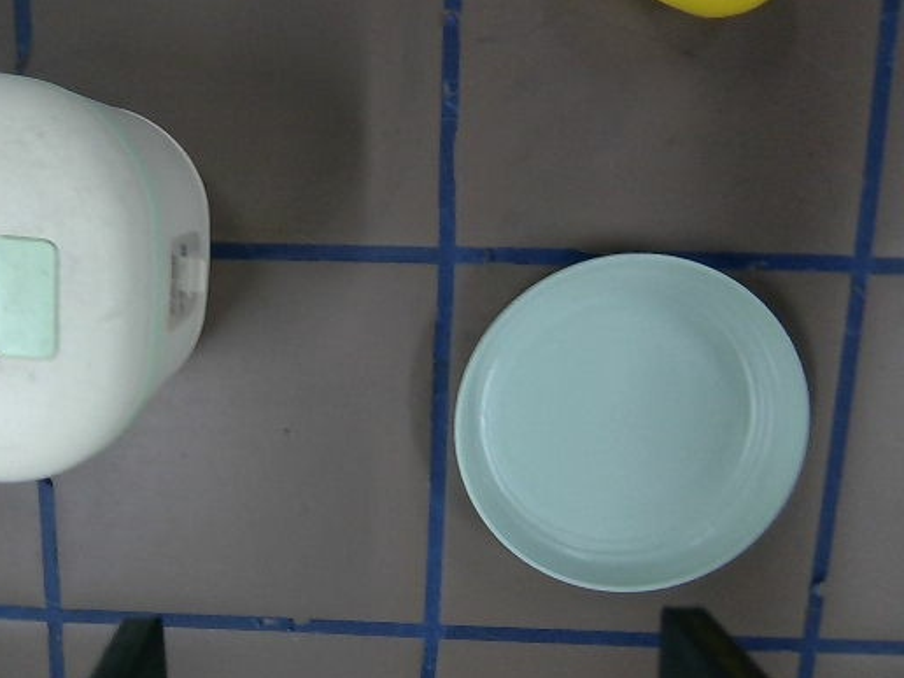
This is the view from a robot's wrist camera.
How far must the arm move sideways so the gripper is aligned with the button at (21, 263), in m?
Left: 0.128 m.
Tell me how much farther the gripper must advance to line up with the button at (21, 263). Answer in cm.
13.5 cm.
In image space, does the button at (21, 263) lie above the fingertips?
Yes.
